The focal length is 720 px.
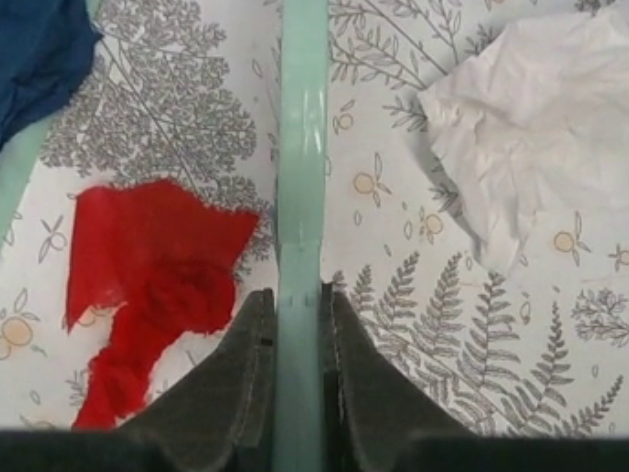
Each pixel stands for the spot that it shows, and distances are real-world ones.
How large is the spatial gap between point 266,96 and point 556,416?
183 mm

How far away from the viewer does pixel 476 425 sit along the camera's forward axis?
308 mm

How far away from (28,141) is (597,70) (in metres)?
0.230

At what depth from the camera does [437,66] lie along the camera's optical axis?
297 millimetres

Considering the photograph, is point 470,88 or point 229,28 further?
point 229,28

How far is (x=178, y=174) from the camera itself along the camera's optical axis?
0.296m

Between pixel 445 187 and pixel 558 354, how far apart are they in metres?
0.086

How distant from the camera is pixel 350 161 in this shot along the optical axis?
0.978 feet

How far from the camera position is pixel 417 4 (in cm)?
29.5

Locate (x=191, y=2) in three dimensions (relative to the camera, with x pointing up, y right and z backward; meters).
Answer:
(0.096, -0.051, -0.291)

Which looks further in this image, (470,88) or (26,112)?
(26,112)

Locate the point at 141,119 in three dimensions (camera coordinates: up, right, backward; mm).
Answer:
(48, -71, -294)

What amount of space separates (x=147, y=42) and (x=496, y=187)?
0.500ft

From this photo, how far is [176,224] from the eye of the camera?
297 millimetres

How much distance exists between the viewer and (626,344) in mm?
308

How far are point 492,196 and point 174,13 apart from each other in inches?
5.84

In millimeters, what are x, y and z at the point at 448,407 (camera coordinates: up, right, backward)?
(-72, 57, -307)

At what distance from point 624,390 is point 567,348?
0.102 feet

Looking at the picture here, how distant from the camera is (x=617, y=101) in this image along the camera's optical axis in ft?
0.944

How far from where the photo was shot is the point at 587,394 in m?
0.309

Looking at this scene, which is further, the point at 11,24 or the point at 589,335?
the point at 589,335
